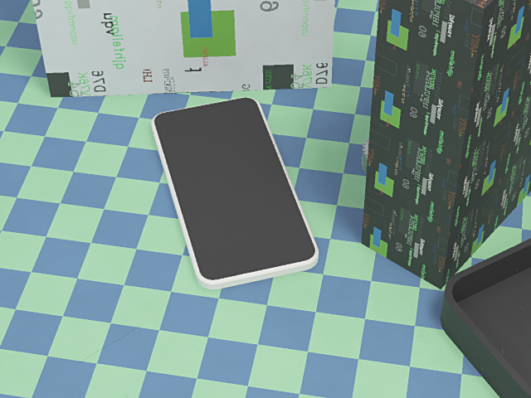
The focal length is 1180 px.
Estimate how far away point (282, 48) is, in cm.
81.5
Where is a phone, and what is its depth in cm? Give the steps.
Pixel: (232, 194)
Edges: (176, 208), (288, 175)
Apparent size = √((288 - 176)² + (208 - 175)²) = 117 px
Physical size ≈ 7.8 cm
Distance = focal length × physical size / apparent size = 1180 × 7.8 / 117 = 78.7 cm
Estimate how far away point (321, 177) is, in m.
0.781
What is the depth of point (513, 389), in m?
0.642
